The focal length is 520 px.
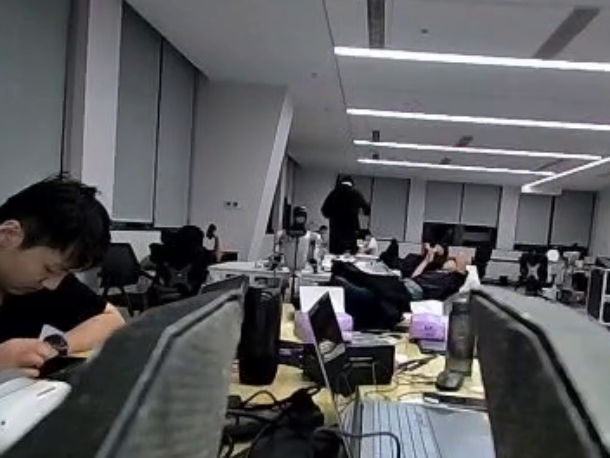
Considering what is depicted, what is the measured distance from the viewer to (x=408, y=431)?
0.84 metres

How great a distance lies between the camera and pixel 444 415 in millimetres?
924

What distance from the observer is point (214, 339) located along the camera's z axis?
0.09 meters

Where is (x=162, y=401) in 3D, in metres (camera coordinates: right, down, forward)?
(-0.019, 0.023, 0.070)

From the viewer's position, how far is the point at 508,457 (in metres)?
0.08

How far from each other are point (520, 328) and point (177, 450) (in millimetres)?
52

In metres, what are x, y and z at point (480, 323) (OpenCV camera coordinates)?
(0.031, 0.017, 0.089)

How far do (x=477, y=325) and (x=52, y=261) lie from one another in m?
1.14

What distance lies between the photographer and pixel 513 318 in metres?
0.08

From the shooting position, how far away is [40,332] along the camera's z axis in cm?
118.5

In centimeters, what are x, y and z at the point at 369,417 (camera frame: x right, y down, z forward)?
(11.2, 32.7, 88.4)

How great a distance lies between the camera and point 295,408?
0.86m

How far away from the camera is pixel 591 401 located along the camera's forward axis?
5.8 centimetres

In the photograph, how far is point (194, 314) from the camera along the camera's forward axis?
85mm
